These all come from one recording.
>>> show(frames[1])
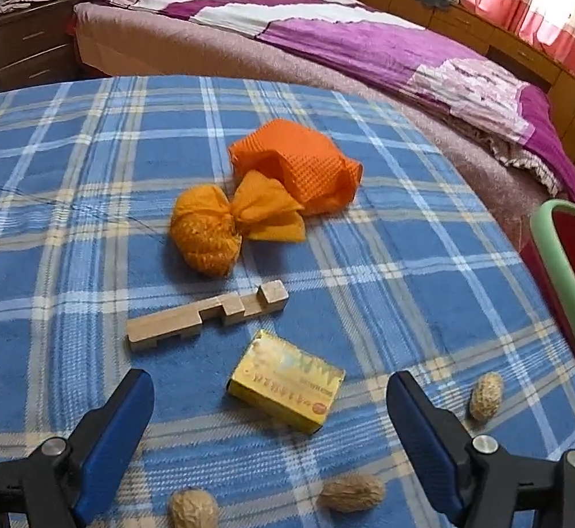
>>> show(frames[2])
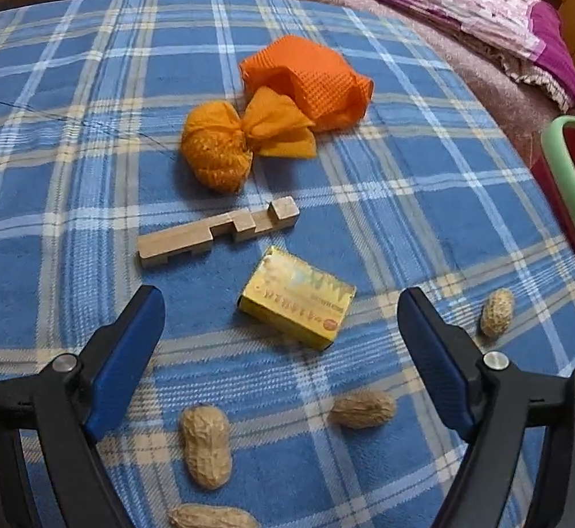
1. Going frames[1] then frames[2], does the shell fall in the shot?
No.
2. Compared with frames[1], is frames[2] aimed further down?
Yes.
